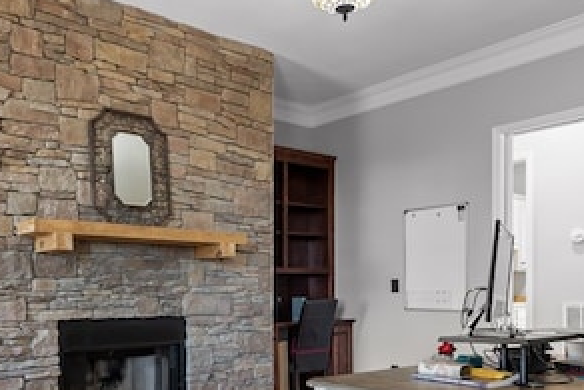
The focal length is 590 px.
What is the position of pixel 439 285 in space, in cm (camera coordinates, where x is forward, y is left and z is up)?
(531, -123, -80)

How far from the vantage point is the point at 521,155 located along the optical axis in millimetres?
6618

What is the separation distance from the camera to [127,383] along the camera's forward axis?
3.93 metres

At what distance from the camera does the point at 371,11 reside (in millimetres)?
4399

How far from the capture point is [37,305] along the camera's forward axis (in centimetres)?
332

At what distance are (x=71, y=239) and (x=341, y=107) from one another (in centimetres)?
370

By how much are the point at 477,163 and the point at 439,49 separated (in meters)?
0.96

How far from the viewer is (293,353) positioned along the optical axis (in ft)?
16.6

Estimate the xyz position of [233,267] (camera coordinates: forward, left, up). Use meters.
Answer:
(4.48, 0.47, -0.56)

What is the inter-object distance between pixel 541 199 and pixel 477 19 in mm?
2472

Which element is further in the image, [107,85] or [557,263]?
[557,263]

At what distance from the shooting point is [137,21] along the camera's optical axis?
4.15 m

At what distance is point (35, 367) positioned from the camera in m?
3.24

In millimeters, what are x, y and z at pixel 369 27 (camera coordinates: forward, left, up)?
(4678, -511, 1182)

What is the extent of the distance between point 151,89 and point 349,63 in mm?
1906

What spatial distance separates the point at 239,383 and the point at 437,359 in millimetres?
2378

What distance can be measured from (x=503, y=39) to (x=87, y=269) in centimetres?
358

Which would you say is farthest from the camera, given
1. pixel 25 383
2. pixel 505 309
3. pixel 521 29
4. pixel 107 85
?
pixel 521 29

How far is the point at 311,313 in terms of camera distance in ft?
16.5

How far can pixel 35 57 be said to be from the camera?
356 centimetres

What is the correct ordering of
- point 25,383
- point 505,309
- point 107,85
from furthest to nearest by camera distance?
point 107,85, point 25,383, point 505,309

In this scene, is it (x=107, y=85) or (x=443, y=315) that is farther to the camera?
(x=443, y=315)
